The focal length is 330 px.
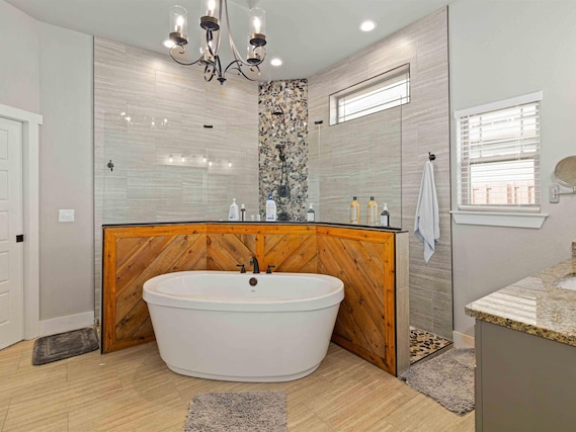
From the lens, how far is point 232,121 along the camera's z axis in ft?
14.8

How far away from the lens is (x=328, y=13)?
3.10 m

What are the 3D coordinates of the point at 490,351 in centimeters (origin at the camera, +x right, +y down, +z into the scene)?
(65, 44, 104)

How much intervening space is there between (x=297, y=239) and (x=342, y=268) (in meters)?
0.55

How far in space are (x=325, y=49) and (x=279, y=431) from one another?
148 inches

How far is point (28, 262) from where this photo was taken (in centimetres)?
322

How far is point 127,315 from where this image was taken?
300cm

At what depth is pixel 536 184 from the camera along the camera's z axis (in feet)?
8.18

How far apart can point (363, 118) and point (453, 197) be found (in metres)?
1.13

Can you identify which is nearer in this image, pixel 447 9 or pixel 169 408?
pixel 169 408

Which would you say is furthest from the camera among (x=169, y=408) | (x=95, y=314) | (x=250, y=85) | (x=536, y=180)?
(x=250, y=85)

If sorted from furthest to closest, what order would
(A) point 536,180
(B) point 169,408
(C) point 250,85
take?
(C) point 250,85 → (A) point 536,180 → (B) point 169,408

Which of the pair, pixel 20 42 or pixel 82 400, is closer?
pixel 82 400

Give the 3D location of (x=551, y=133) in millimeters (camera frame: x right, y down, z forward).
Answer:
(1942, -613, 2377)

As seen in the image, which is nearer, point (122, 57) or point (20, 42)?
point (20, 42)

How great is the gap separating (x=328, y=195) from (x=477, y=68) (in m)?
1.73

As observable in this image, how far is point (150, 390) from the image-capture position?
2321 mm

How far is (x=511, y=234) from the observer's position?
8.63 feet

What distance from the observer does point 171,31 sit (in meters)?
2.18

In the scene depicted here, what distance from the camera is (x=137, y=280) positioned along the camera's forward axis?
3062 mm

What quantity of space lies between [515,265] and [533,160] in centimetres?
84

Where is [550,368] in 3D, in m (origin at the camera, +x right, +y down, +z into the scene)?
(0.75, 0.44, 0.92)

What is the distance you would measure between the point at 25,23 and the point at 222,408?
385cm
